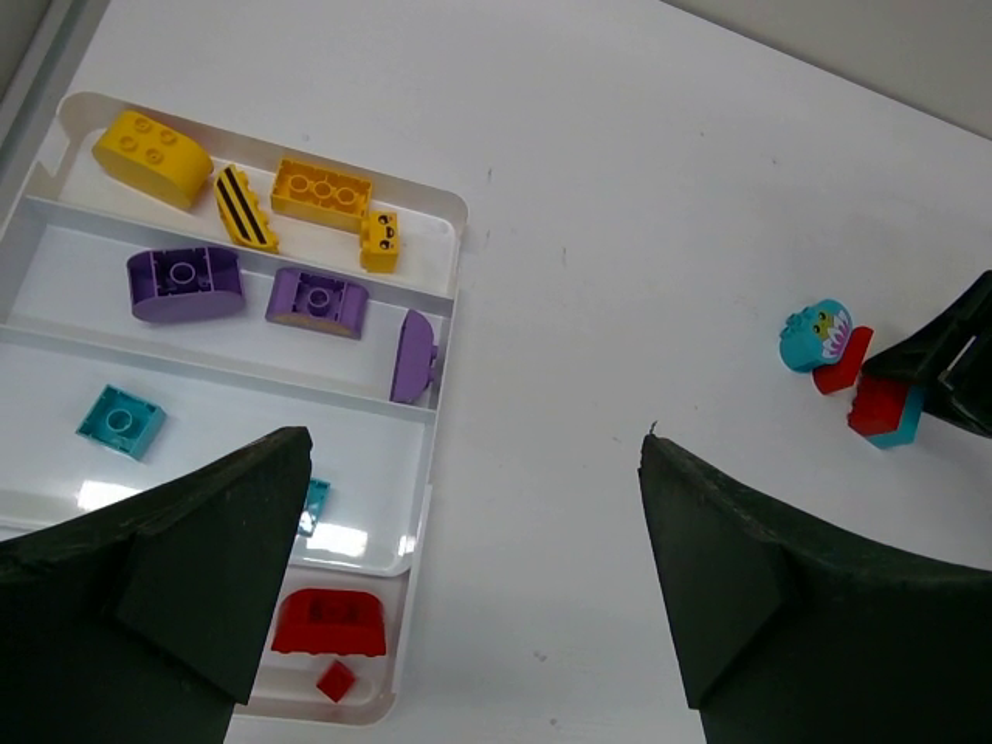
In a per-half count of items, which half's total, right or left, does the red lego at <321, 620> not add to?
Right
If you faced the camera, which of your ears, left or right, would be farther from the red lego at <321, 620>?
Left
